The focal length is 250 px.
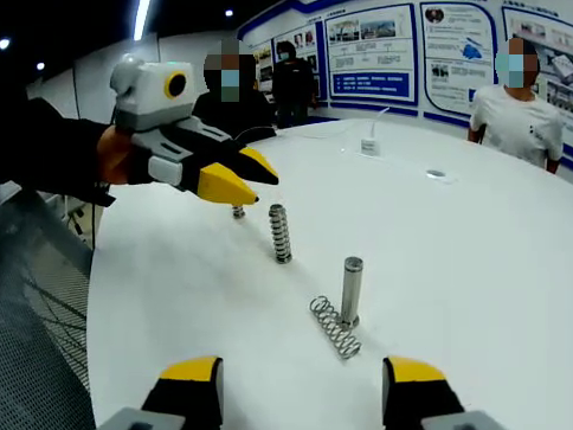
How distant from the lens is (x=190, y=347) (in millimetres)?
158

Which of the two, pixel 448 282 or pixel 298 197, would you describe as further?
pixel 298 197

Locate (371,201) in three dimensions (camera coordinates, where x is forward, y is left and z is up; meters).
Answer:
(0.336, -0.118, 0.020)

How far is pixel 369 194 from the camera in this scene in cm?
35.6

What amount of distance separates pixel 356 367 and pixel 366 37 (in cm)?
278.4

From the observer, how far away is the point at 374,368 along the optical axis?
13.0 centimetres

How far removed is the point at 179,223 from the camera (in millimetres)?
342

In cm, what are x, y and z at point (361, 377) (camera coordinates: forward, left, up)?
(12.6, -4.6, -10.0)

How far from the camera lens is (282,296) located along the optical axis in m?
0.199

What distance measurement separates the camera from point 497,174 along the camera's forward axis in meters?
0.438

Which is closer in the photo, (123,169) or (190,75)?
(190,75)

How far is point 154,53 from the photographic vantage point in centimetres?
330.1

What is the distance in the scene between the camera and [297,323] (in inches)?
6.79

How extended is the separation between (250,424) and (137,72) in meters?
0.283

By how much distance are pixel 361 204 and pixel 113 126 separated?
12.78 inches

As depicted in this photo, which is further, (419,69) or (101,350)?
(419,69)

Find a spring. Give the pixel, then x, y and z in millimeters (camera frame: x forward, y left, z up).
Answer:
(279, 232), at (225, 6, -16)

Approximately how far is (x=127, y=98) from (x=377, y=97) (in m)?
2.580
